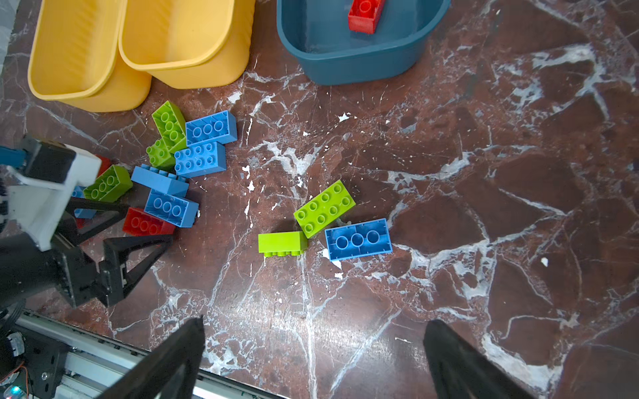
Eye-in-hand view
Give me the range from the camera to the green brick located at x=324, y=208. 9.7 in
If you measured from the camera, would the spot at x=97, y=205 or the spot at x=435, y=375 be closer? the spot at x=435, y=375
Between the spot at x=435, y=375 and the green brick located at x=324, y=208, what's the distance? 6.8 in
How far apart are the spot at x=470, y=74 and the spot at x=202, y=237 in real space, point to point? 14.5 in
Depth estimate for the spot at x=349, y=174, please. 10.4 in
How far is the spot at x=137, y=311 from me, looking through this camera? 12.3 in
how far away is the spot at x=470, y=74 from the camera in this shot 9.7 in
